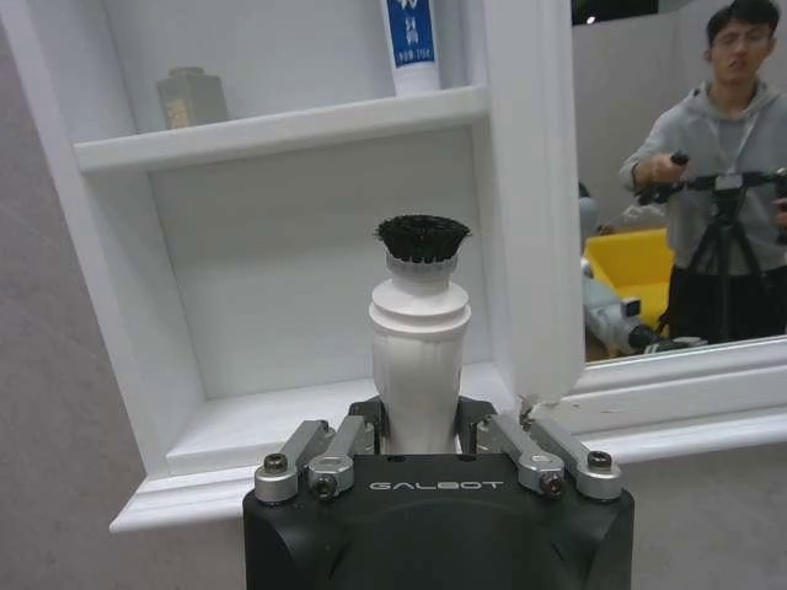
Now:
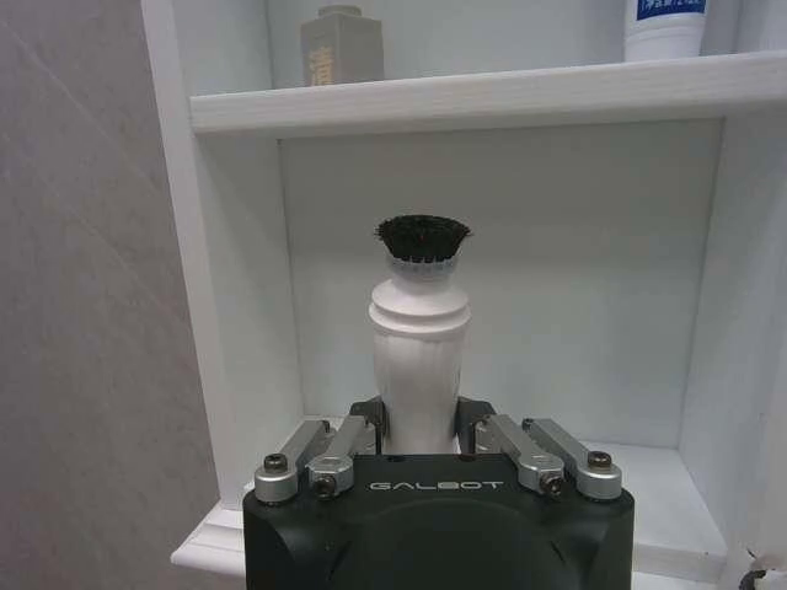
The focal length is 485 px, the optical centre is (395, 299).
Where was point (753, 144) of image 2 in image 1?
[485, 142]
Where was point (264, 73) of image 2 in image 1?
[128, 122]
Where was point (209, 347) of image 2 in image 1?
[118, 342]
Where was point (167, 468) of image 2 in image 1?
[80, 487]
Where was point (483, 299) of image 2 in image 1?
[336, 277]
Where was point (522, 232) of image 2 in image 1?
[354, 222]
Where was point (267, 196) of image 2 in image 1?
[145, 219]
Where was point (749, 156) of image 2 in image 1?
[485, 150]
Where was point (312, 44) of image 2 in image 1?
[168, 97]
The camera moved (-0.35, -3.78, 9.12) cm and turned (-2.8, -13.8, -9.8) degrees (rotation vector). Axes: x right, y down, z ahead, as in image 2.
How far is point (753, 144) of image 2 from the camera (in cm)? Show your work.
Match in image 1: (485, 142)
Lens distortion: small
Without the rotation = (485, 142) rotated by (2.8, 13.8, 9.8) degrees = (648, 131)
Disparity in x = 648 - 753 = -105 px
Pixels from centre = 648 - 395 = 253 px
Depth = (focal length * move right - pixels from centre * move ahead) / disparity = (485 * (-0.35) - 253 * 9.12) / (-105) = (-169.75 - 2307.36) / (-105) = -2477.11 / (-105) = 23.6 cm
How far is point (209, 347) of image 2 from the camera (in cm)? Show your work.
Match in image 1: (118, 342)
Lens distortion: small
Without the rotation = (118, 342) rotated by (2.8, 13.8, 9.8) degrees = (255, 282)
Disparity in y = 282 - 347 = -65 px
Pixels from centre = 282 - 299 = -17 px
Depth = (focal length * move down - pixels from centre * move ahead) / disparity = (485 * (-3.78) - (-17) * 9.12) / (-65) = (-1833.3 - (-155.04)) / (-65) = -1678.26 / (-65) = 25.8 cm
